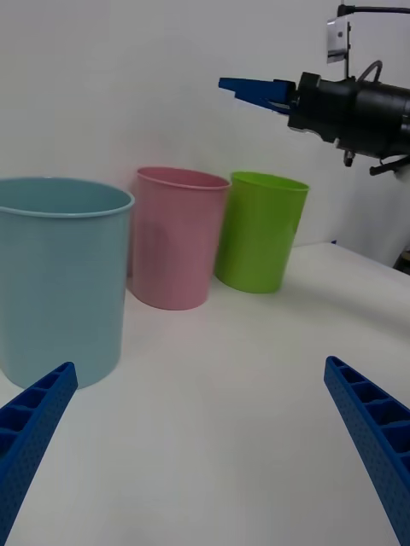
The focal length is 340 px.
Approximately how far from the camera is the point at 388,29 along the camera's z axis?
30.66 inches

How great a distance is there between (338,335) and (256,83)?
0.404 metres

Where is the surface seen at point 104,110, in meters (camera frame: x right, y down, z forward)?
(-0.147, -0.244, 0.495)

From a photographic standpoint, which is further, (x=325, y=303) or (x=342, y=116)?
(x=325, y=303)

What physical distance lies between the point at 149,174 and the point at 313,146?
45.3cm

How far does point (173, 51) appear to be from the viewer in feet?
1.676

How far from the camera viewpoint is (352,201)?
100.9cm

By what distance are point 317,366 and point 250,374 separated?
10.5cm

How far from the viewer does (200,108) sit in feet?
1.926

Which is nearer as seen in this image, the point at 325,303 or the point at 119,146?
the point at 119,146

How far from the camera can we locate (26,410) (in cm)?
11.5

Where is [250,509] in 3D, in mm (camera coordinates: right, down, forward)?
(42, 211, 298)

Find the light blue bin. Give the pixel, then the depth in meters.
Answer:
(60, 273), 0.304 meters

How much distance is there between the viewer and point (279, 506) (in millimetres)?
304

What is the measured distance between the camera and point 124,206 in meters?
0.360

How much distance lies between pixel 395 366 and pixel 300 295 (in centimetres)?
21.8

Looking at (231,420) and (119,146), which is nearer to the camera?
(231,420)

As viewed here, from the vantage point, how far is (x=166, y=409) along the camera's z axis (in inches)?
14.76
